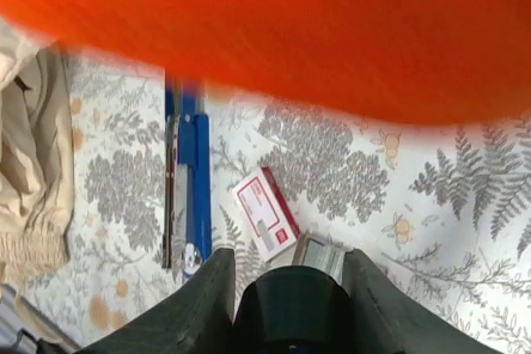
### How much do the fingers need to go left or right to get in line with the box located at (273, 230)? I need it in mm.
16 millimetres to the left

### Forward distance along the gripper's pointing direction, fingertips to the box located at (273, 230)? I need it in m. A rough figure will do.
0.16 metres

